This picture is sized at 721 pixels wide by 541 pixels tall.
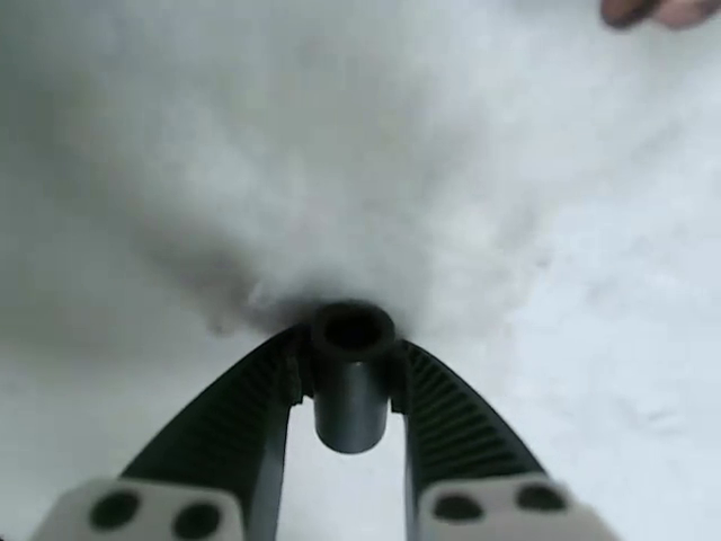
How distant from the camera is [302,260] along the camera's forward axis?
0.136 m

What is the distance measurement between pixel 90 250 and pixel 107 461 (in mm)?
93

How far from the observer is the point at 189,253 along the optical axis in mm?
134

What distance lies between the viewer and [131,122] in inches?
4.40

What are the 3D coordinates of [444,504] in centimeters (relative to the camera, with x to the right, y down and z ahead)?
(1.1, 3.5, 7.7)

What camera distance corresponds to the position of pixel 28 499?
0.200 m

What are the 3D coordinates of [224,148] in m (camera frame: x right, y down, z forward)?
(-0.033, -0.028, 0.115)

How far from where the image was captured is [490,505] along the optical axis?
0.076m

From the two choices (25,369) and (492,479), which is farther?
(25,369)

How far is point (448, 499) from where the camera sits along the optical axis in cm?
7.8

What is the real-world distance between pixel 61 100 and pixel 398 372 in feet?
0.316

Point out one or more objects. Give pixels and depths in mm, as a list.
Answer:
- sleeve [352,395]: 126 mm

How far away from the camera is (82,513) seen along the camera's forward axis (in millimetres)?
72

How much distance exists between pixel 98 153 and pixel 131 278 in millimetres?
36

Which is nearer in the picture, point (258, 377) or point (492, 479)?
point (492, 479)

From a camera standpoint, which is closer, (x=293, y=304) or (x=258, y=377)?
(x=258, y=377)

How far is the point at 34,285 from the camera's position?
0.137 metres
